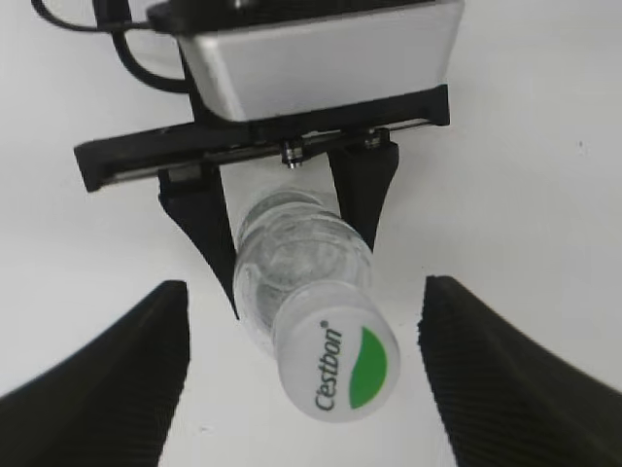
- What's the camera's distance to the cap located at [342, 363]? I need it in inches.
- around 4.8 in
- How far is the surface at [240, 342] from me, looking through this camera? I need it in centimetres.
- around 29.8 cm
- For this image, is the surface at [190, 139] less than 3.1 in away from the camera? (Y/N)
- N
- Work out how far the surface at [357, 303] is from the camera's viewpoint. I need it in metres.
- around 0.124 m
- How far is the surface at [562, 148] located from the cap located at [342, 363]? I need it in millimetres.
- around 252 mm
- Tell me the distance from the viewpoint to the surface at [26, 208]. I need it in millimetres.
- around 275 mm
